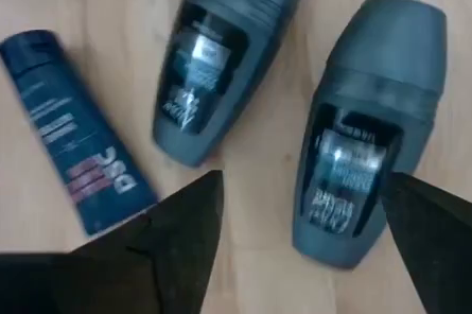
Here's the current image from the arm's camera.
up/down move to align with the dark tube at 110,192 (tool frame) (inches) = down 1.4
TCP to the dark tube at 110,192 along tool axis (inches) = 2.0
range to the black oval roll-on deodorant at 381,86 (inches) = 4.6
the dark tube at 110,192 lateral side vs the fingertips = left
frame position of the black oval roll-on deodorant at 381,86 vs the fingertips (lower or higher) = higher
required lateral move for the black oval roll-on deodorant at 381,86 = right
